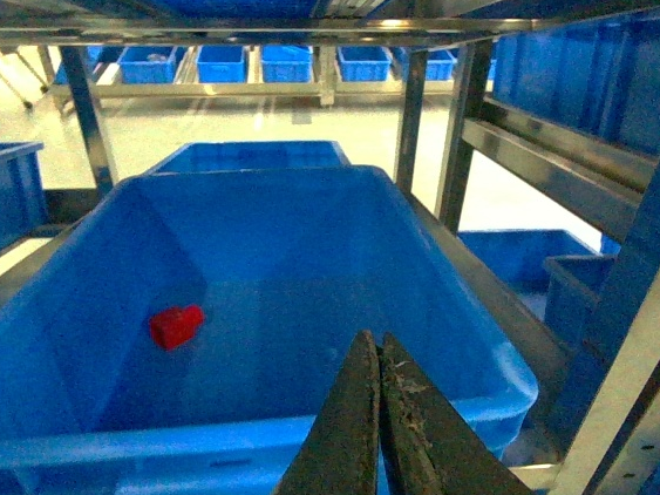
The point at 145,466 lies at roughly 0.22 meters from the camera.
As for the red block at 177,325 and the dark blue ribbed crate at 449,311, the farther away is the red block.
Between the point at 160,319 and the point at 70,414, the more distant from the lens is the point at 160,319.
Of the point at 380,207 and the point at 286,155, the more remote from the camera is the point at 286,155.
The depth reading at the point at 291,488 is 0.06 meters.
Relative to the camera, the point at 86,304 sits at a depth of 0.41 meters.
